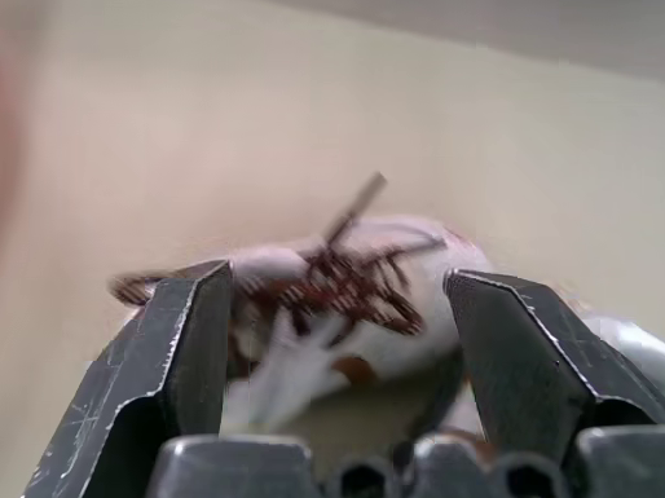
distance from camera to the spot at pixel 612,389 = 66 mm
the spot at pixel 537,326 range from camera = 76 mm
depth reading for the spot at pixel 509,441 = 82 mm
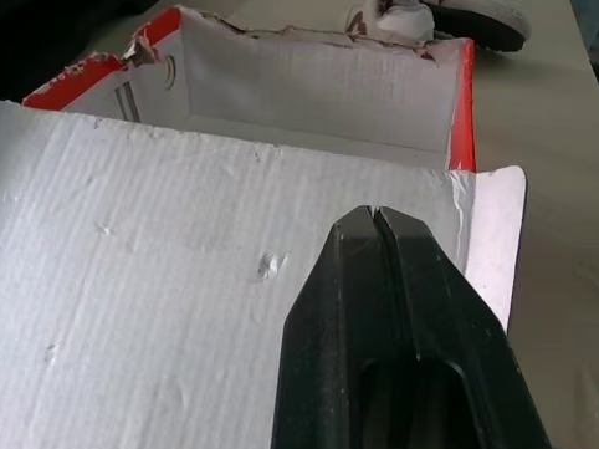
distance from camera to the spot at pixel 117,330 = 127 mm
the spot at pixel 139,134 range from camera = 156 mm
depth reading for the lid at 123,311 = 130 mm
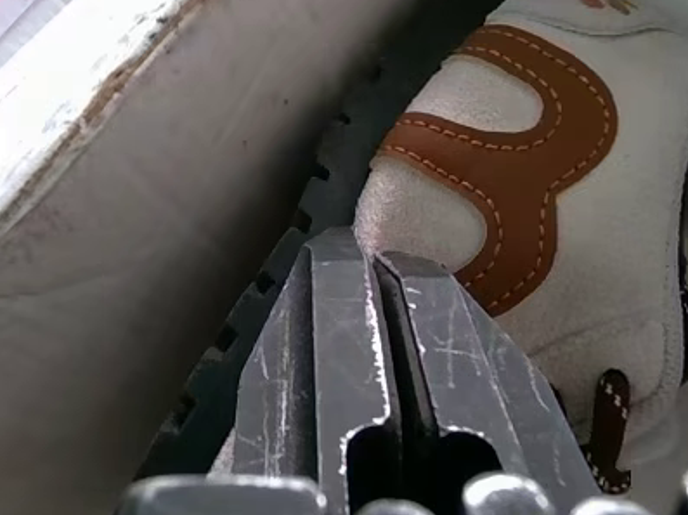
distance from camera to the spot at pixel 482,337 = 77 mm
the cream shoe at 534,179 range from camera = 113 mm
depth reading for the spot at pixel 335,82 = 128 mm
